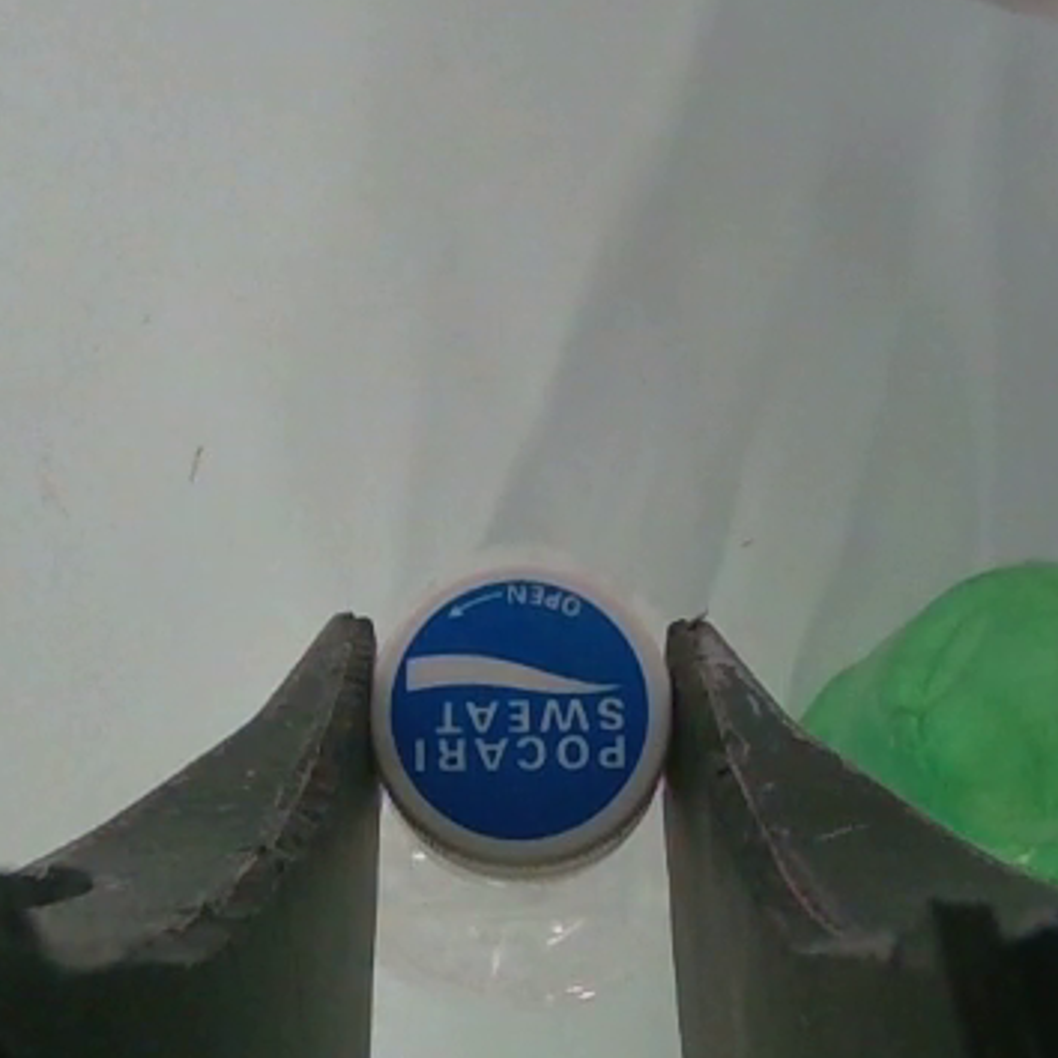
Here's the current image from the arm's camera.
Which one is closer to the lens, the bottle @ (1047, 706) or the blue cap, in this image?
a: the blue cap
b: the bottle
a
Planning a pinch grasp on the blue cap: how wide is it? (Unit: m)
0.027 m.
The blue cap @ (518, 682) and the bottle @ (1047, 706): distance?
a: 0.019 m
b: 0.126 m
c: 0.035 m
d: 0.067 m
b
